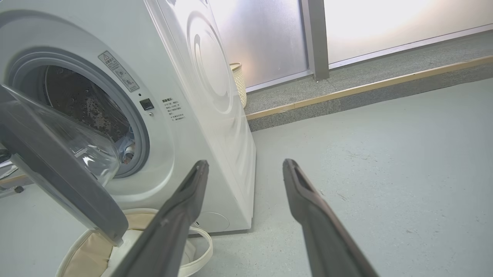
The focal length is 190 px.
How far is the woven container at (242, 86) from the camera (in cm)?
96.4
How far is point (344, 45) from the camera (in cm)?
106.2
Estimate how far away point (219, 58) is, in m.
0.588
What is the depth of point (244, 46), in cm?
110.5
